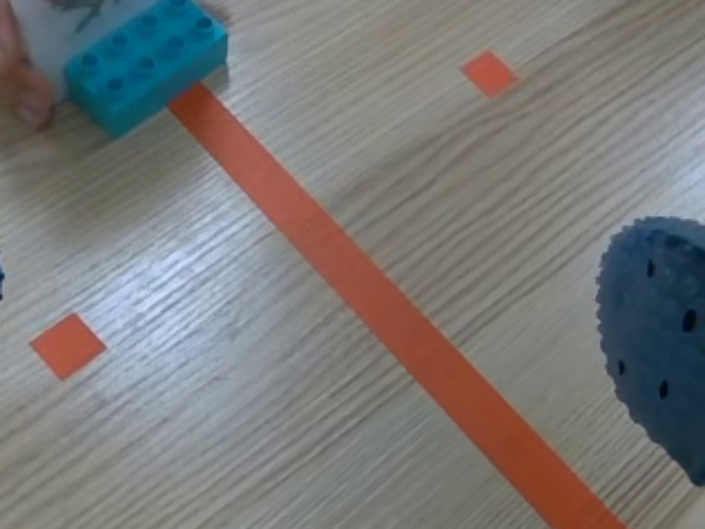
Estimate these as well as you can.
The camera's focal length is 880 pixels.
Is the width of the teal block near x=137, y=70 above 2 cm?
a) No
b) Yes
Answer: b) Yes
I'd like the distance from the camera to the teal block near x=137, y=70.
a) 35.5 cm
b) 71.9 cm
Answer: a) 35.5 cm
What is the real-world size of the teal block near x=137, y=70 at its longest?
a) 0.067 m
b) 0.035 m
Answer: a) 0.067 m
